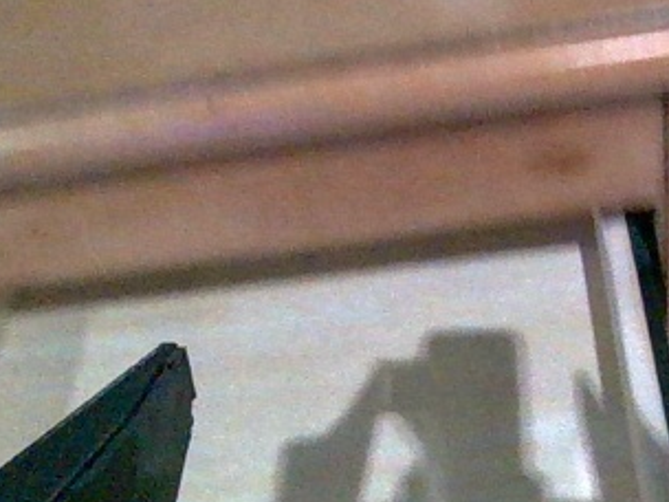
Compute the norm of the vector from the point at [49, 437] to the point at [29, 256].
A) 30.5 cm
B) 14.4 cm
A
I need the actual distance from the point at [45, 135] to the point at [485, 95], not the on-screen one.
A) 20.4 cm
B) 14.6 cm
B
How far does the point at [480, 382] sit from the point at [196, 256]?
A) 20.4 cm
B) 13.8 cm
C) 9.3 cm
B
How much larger is the depth of the point at [29, 256] than that of the point at [49, 437]?
A) 15.1 cm
B) 28.9 cm
C) 7.9 cm
B
Find how much deeper the point at [480, 382] is than the point at [485, 95] in this image.
A) 13.1 cm
B) 8.5 cm
A
Which has the larger depth value, the point at [45, 135] or the point at [441, 304]?
A) the point at [441, 304]
B) the point at [45, 135]
A
Tell me the distance from the viewpoint to the point at [196, 256].
A) 67.0 cm
B) 37.2 cm
B
